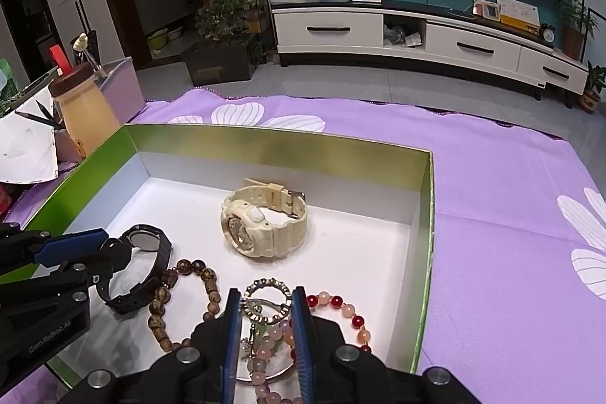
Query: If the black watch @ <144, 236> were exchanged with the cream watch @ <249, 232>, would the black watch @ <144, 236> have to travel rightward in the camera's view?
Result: yes
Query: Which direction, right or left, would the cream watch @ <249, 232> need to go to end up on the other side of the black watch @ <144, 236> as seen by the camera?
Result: left
